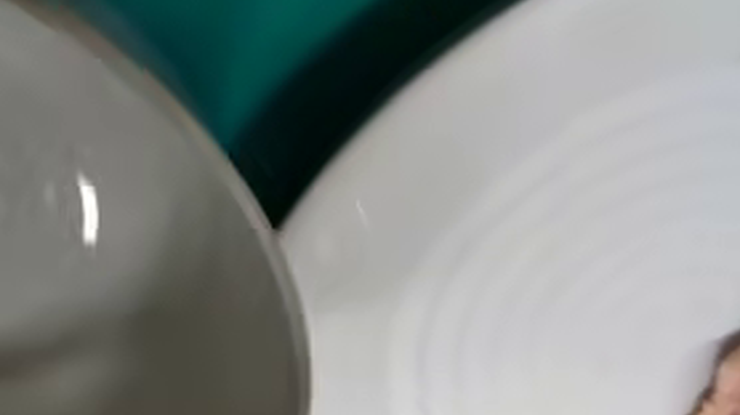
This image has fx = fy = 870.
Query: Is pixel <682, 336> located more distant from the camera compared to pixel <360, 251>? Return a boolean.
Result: true
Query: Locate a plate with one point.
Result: <578, 251>
